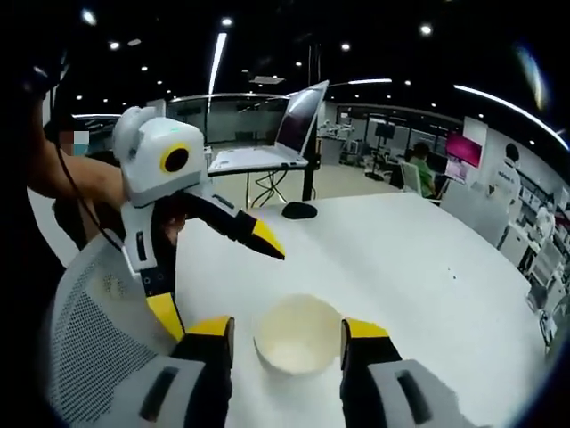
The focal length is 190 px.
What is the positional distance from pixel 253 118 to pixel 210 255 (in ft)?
19.04

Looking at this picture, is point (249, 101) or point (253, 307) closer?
point (253, 307)

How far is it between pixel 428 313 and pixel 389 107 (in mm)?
5490

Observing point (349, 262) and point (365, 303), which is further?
point (349, 262)

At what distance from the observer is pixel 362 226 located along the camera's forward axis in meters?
0.53

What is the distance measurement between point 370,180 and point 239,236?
14.069 feet

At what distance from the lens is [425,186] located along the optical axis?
1553 millimetres

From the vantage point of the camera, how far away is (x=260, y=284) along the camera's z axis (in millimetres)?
322

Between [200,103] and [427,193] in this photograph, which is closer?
[427,193]

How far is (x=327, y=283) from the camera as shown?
13.02 inches

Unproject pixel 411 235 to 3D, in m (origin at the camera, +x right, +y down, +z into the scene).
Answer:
(0.406, 0.019, 0.506)

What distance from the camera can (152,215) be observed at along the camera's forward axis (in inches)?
5.39

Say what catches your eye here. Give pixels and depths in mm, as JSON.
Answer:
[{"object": "black mouse", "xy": [299, 210], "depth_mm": 551}, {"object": "top cup", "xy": [297, 343], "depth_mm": 119}, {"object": "laptop", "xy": [299, 121], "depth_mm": 517}]

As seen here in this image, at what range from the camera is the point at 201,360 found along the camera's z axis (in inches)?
2.34

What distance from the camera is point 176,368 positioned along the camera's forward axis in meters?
0.05

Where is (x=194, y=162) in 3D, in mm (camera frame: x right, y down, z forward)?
(-79, -59, 144)

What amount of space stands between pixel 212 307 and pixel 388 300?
12.22 inches

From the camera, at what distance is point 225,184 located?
2982 millimetres
